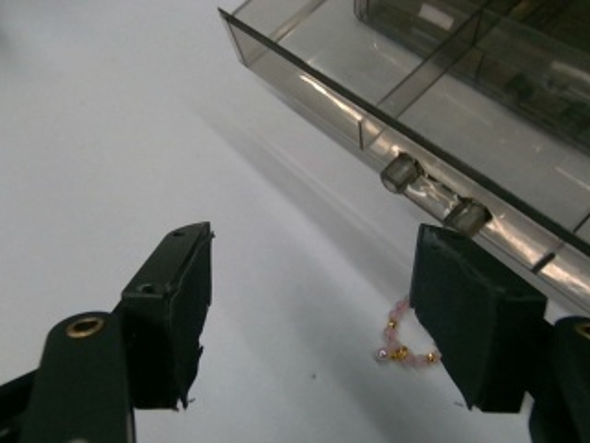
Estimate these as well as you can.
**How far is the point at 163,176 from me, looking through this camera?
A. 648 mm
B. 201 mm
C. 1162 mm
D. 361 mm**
B

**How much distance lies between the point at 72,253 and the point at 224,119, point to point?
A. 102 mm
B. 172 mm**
A

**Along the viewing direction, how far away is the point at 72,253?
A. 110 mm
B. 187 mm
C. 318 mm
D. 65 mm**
B

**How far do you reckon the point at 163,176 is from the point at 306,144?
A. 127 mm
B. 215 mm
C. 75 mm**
C

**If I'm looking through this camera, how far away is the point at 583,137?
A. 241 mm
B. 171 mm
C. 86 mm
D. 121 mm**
B

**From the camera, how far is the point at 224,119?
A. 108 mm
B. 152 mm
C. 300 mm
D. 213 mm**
D

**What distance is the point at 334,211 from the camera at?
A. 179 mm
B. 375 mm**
A

